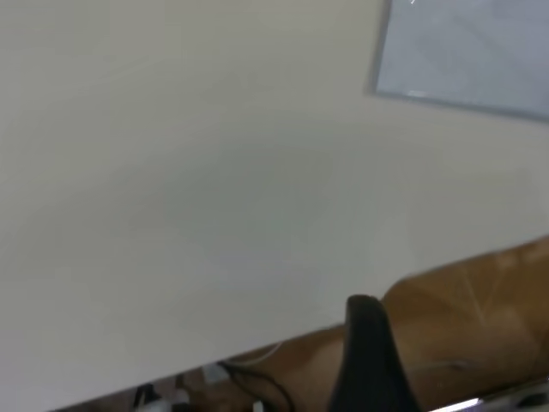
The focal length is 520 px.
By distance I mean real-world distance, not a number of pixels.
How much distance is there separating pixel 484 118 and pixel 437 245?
14.0 cm

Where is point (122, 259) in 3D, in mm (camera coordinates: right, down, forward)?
(-147, 44, 491)

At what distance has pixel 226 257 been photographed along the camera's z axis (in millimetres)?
488

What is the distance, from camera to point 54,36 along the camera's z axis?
56.1 centimetres

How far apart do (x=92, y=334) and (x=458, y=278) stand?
39.44 inches

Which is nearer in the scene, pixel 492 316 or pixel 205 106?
pixel 205 106

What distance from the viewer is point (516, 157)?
507mm

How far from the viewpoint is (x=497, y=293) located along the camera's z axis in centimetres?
126.2

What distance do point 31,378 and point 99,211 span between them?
15.9cm

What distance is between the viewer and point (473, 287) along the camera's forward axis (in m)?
1.268

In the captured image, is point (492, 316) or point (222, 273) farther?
point (492, 316)

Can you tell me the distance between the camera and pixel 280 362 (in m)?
1.247

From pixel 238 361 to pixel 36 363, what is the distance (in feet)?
2.705

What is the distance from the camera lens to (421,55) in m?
0.540

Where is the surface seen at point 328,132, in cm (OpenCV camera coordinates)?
(4.7, -7.9, 52.2)

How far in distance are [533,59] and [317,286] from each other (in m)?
0.316

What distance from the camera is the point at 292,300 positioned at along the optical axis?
18.71 inches

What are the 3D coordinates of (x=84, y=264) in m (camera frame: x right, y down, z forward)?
(-0.181, 0.049, 0.490)

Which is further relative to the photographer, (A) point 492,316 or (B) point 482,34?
(A) point 492,316

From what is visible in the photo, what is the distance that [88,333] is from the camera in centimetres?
47.3

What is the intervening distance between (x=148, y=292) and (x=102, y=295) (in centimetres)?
4.2
